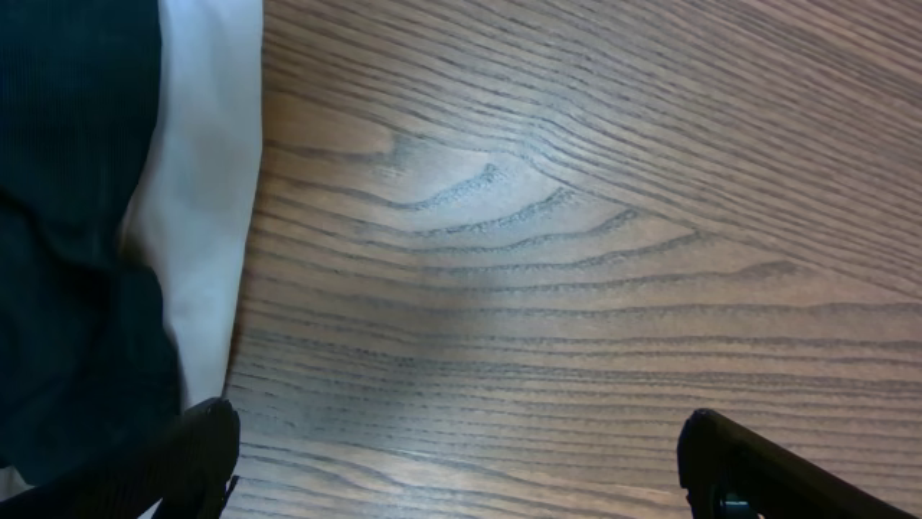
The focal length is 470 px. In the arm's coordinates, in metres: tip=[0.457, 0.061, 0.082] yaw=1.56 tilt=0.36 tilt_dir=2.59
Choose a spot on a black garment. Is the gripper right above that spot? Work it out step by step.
Black garment: pixel (88, 355)
Going straight down, the gripper lands at: (416, 314)
Gap right in the image ≈ -0.097 m
Gap up in the image ≈ 0.000 m
Image right, in the arm's axes = (cos(yaw), sin(yaw)) = (cos(1.56), sin(1.56)) = (0.011, 1.000)
Image up, in the arm's axes = (-sin(yaw), cos(yaw)) = (-1.000, 0.011)
Move = gap right * image right + gap up * image up = -0.097 * (0.011, 1.000) + 0.000 * (-1.000, 0.011) = (-0.001, -0.097) m
Target = tip + move = (0.457, 0.061) + (-0.001, -0.097) = (0.456, -0.036) m
Distance to move = sqrt((-0.001)^2 + (-0.097)^2) = 0.097 m
Lined up (within 0.02 m)? 0.097 >= 0.02, so no
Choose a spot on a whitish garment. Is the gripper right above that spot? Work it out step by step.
Whitish garment: pixel (188, 221)
Going straight down, the gripper lands at: (416, 314)
Gap right in the image ≈ -0.071 m
Gap up in the image ≈ 0.038 m
Image right, in the arm's axes = (cos(yaw), sin(yaw)) = (cos(1.56), sin(1.56)) = (0.011, 1.000)
Image up, in the arm's axes = (-sin(yaw), cos(yaw)) = (-1.000, 0.011)
Move = gap right * image right + gap up * image up = -0.071 * (0.011, 1.000) + 0.038 * (-1.000, 0.011) = (-0.039, -0.071) m
Target = tip + move = (0.457, 0.061) + (-0.039, -0.071) = (0.418, -0.010) m
Distance to move = sqrt((-0.039)^2 + (-0.071)^2) = 0.081 m
Lined up (within 0.02 m)? 0.081 >= 0.02, so no
